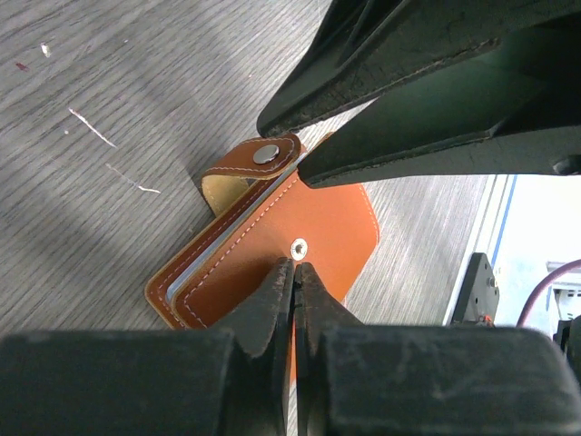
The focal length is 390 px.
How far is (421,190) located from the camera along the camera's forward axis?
0.298 m

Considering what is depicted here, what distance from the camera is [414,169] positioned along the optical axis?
10.7cm

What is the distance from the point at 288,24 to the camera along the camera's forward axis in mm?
194

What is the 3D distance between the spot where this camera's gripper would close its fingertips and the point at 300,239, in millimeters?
13

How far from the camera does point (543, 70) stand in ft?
0.280

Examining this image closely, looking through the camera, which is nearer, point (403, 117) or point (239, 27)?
point (403, 117)

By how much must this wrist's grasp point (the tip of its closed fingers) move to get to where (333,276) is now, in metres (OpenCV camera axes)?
(0.019, 0.008, 0.028)

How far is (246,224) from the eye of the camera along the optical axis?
0.454ft

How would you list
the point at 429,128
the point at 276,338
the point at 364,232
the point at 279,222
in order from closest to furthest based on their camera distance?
the point at 276,338
the point at 429,128
the point at 279,222
the point at 364,232

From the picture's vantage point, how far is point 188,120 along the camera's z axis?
0.497 feet

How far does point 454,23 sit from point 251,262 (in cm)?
9.6

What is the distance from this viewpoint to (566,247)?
57.4cm

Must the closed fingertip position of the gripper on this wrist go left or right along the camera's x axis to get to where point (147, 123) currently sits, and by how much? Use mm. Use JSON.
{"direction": "left", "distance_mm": 51}

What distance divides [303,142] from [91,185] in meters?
0.106

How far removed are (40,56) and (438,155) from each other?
117 mm

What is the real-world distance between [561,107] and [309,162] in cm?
7.3

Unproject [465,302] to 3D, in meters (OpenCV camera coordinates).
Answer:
(0.153, 0.073, 0.338)

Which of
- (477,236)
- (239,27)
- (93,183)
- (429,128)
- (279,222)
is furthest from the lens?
(477,236)

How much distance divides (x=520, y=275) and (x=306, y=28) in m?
0.431

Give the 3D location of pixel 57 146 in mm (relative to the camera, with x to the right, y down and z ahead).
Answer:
(-70, -21, 118)

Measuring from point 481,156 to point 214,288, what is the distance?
0.087m

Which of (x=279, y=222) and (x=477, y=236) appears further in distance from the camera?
(x=477, y=236)

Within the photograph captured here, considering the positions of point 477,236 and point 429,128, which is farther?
point 477,236

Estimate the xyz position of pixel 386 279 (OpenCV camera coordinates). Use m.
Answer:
(0.063, 0.040, 0.256)

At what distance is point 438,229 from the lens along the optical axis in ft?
1.043

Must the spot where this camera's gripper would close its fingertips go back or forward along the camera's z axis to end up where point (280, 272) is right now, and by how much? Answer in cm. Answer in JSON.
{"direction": "back", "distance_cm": 2.6}

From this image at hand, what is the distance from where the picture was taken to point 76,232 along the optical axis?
122 millimetres
